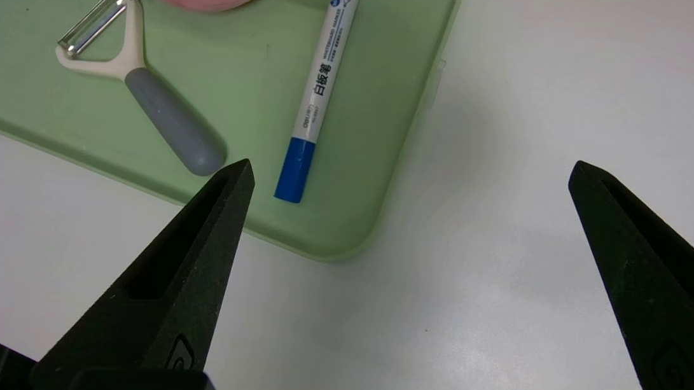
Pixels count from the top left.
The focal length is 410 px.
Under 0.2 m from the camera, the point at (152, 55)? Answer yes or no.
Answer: No.
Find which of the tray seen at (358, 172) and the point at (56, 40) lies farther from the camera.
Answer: It would be the point at (56, 40).
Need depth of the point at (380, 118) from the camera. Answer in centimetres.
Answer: About 25.5 cm from the camera.
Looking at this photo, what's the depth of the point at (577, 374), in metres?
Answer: Maybe 0.229 m.
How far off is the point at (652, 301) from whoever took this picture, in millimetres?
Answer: Roughly 75 mm from the viewpoint.
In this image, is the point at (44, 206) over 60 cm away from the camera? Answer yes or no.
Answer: No.
